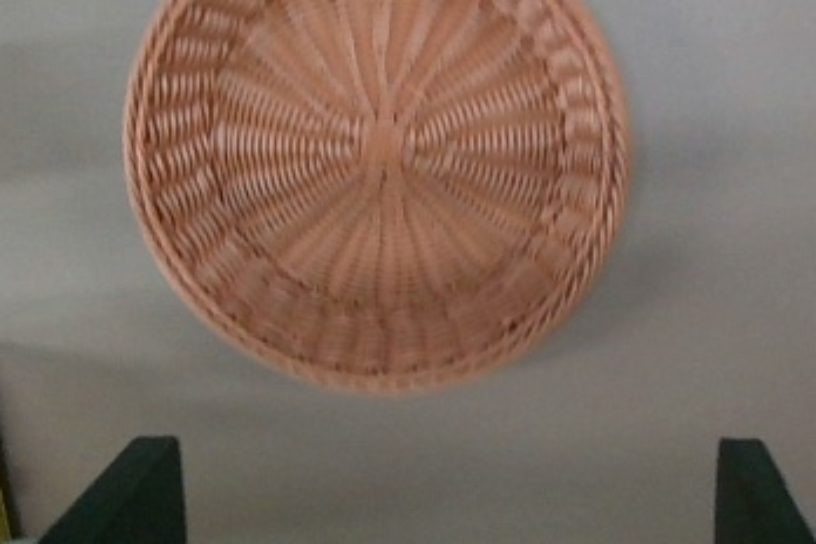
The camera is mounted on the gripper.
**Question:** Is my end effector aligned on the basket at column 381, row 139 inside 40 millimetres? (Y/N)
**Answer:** N

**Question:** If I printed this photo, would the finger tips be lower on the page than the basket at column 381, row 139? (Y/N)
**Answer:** Y

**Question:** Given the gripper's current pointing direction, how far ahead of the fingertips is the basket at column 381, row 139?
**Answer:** approx. 16.0 inches

